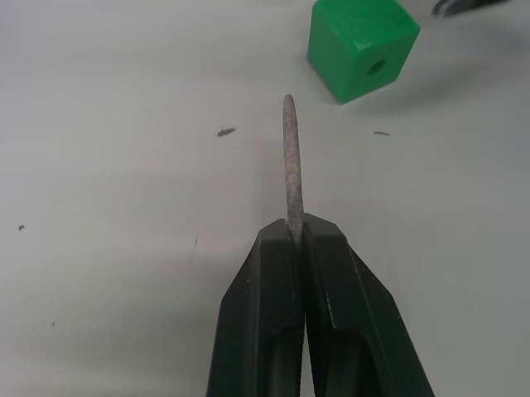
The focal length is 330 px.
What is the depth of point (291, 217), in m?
0.088
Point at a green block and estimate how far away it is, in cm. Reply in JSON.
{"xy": [361, 39], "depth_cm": 12.9}
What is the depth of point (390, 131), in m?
0.146
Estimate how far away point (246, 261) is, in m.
0.075
